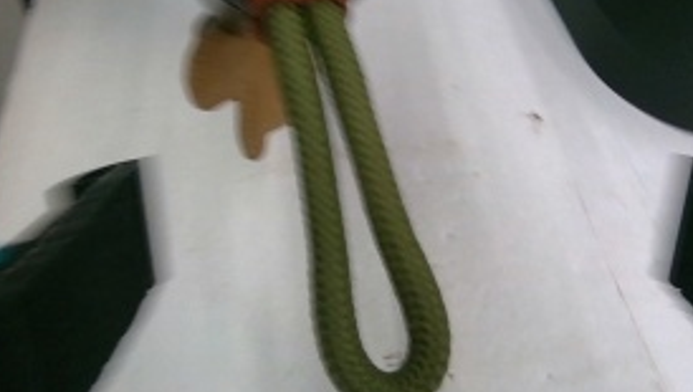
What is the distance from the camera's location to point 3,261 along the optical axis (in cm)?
6.1

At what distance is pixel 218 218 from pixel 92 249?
16.6 centimetres

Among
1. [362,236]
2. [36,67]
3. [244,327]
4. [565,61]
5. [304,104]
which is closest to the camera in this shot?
[304,104]

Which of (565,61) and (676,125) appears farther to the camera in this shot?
(565,61)

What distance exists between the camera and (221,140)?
10.13 inches

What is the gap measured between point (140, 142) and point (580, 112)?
8.69 inches

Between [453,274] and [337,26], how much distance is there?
0.15 meters

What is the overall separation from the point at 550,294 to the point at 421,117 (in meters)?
0.10

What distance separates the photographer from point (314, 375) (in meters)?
0.20

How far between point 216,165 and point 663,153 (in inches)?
8.67

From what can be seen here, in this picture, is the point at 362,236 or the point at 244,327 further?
the point at 362,236

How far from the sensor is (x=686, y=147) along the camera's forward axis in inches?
10.89

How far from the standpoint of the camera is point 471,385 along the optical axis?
206 millimetres

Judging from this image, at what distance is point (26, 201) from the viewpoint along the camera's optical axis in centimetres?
23.4

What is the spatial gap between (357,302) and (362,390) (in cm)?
13.0

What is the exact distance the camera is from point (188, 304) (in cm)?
21.4

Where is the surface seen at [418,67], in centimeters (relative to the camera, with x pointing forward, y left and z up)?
(29.3, -3.9, 7.0)

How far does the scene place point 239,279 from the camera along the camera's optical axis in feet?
0.73

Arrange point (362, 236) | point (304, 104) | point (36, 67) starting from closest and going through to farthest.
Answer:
point (304, 104) → point (362, 236) → point (36, 67)

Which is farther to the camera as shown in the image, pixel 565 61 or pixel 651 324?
pixel 565 61

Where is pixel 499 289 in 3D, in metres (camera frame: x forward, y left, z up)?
(0.227, -0.063, -0.038)

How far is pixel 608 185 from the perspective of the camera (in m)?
0.26

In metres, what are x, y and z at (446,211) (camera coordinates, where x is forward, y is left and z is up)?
(0.245, -0.045, -0.006)
